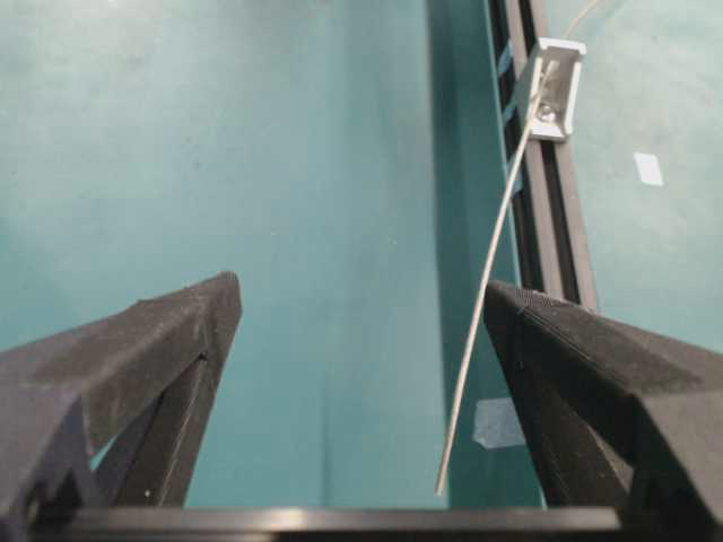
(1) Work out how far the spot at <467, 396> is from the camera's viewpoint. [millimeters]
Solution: 264 millimeters.
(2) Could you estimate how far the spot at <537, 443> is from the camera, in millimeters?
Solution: 136 millimeters.
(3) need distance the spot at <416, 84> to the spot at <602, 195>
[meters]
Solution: 0.101 meters.
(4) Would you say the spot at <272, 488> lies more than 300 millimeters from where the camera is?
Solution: No.
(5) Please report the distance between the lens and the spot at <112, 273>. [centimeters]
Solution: 26.6 centimeters.
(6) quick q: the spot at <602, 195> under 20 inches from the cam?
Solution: Yes.
